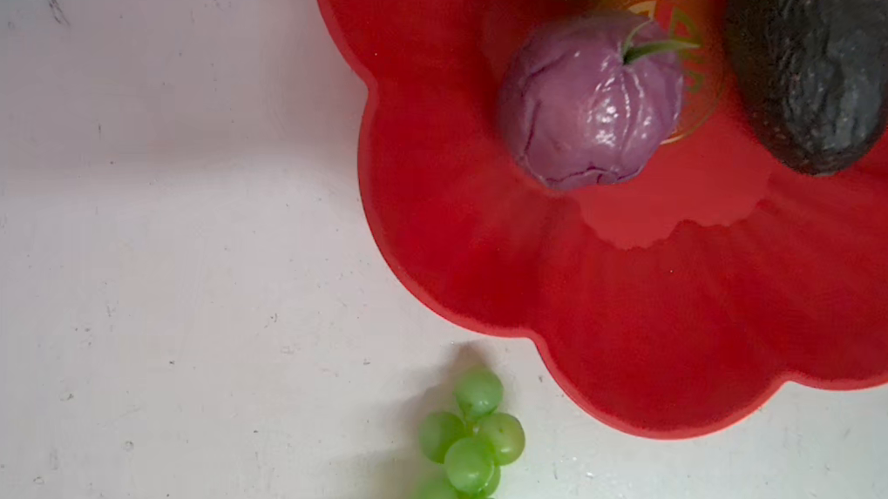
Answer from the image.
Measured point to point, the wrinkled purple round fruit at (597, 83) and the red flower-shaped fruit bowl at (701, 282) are 0.092 meters apart.
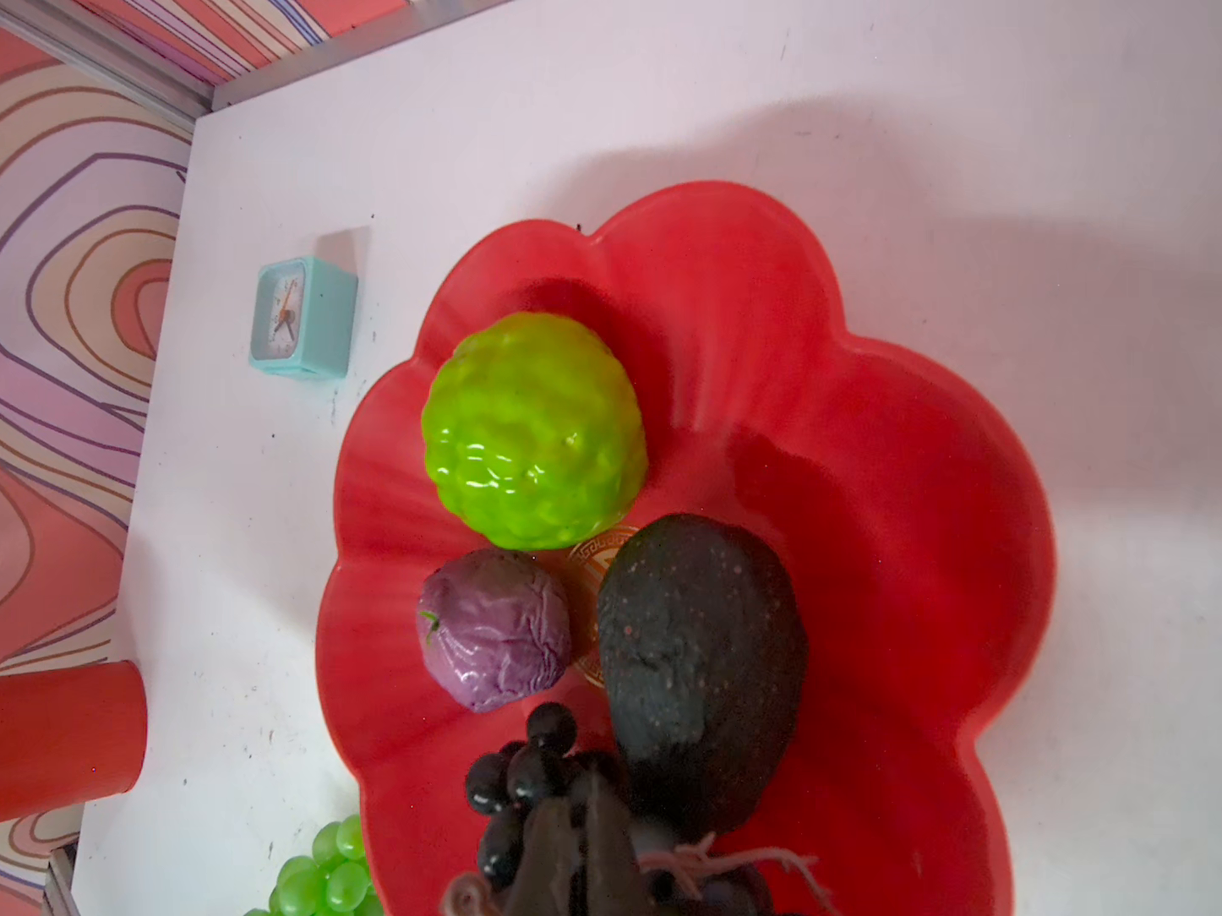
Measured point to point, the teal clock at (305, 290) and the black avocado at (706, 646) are 0.314 meters apart.
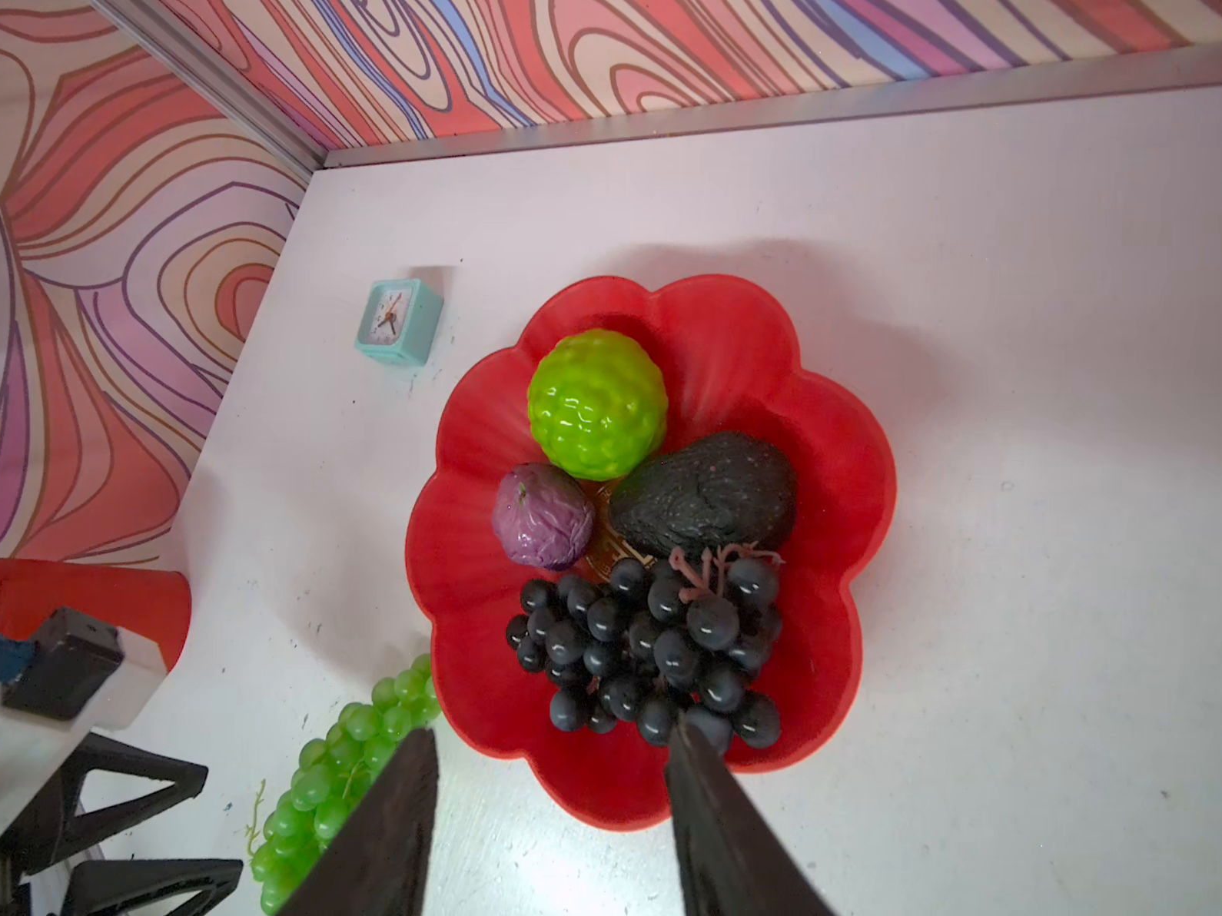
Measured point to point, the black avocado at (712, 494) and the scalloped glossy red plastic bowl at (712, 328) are 0.089 meters apart.
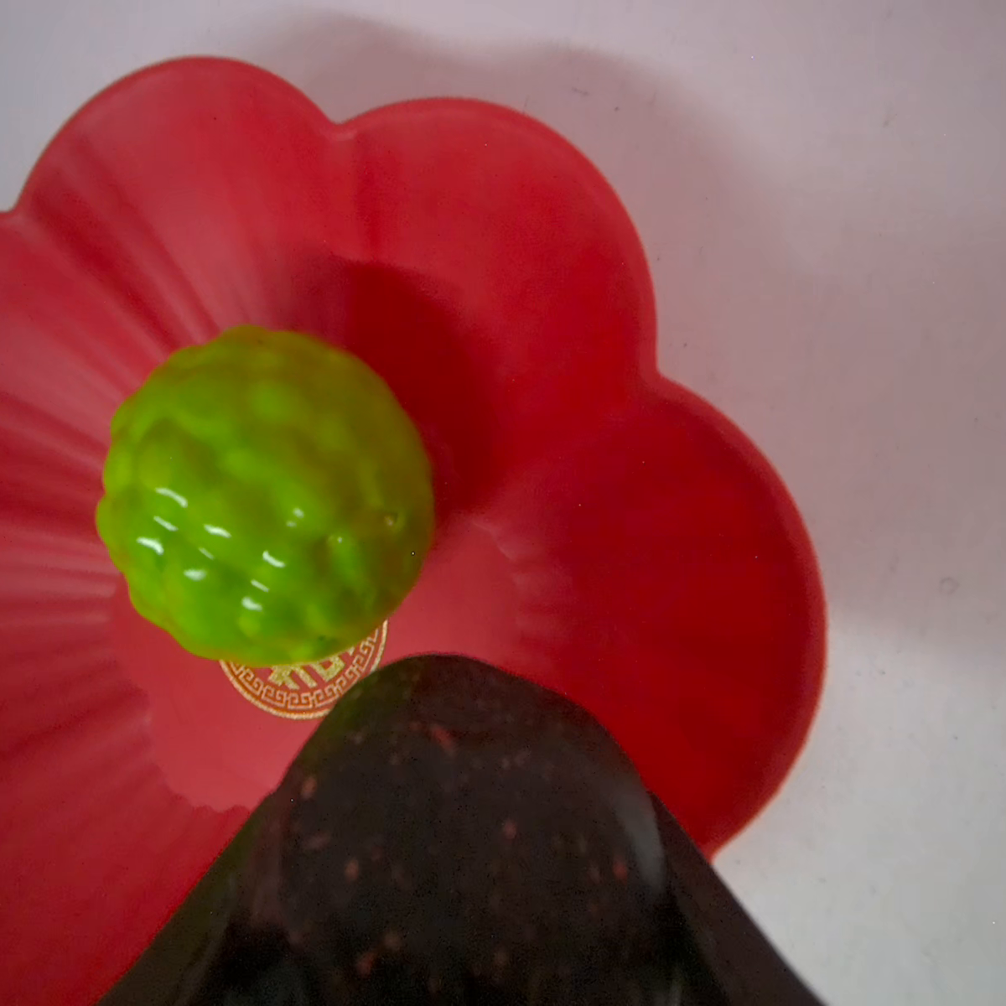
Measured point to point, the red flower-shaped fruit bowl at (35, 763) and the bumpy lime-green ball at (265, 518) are 0.138 meters apart.
